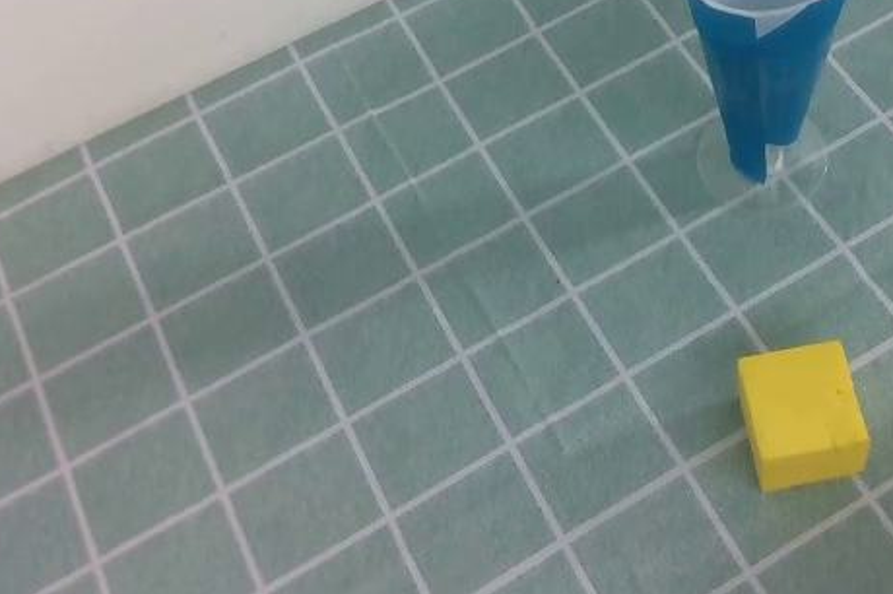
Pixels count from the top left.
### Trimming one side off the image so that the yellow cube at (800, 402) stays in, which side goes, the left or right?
left

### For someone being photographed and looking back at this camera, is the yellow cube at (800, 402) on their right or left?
left

